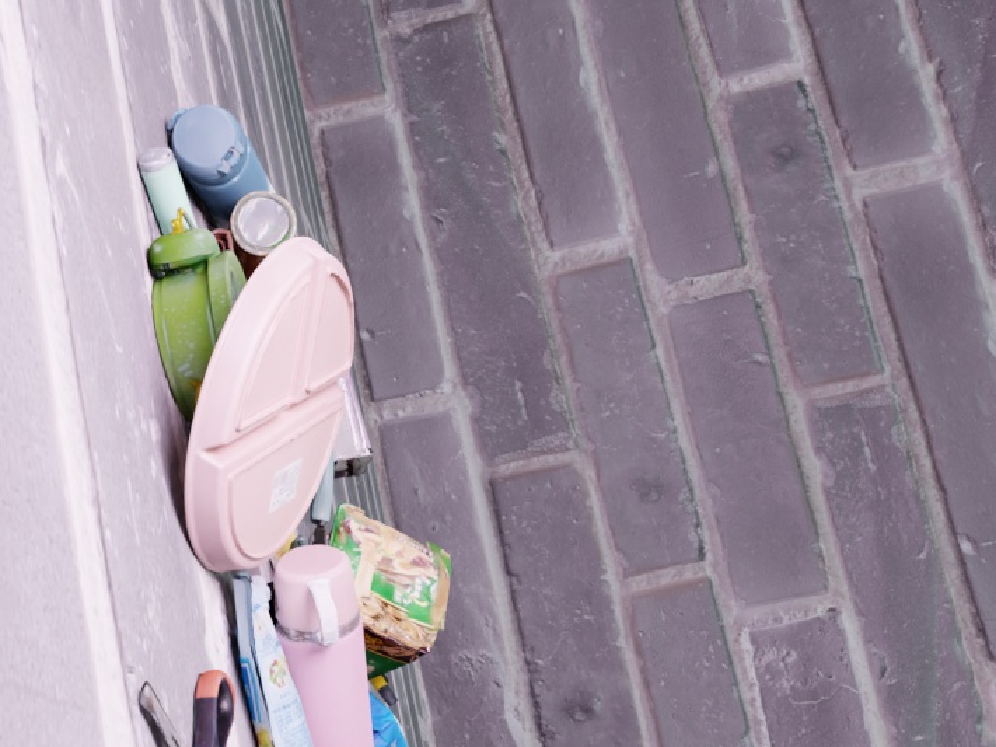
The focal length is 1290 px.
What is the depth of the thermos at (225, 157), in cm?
113.7
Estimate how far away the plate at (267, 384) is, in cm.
85.5
